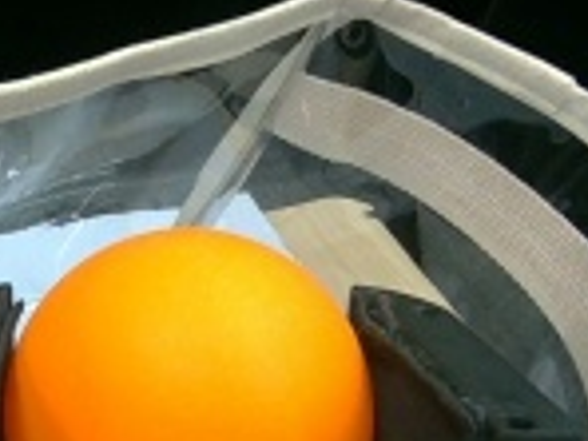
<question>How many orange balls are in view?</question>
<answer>Just one.</answer>
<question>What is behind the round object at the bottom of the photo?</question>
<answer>A light blue flat piece and a tan flat piece are behind it.</answer>
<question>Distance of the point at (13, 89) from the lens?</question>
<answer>176 mm.</answer>
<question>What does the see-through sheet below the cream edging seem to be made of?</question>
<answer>It seems to be made of clear, flexible plastic.</answer>
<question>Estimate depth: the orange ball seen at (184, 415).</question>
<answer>80 mm.</answer>
